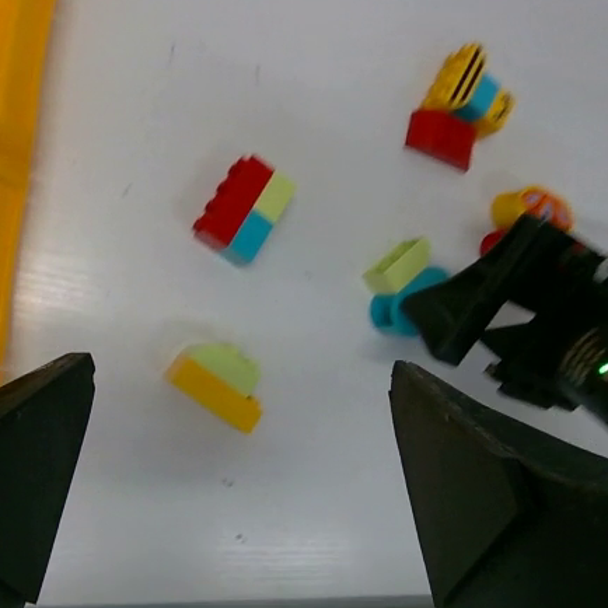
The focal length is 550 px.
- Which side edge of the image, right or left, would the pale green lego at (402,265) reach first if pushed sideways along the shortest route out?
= right
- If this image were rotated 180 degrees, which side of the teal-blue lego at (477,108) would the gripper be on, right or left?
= right
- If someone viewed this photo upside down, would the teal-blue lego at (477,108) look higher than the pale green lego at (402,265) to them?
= no
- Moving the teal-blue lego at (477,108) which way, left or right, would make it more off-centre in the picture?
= right
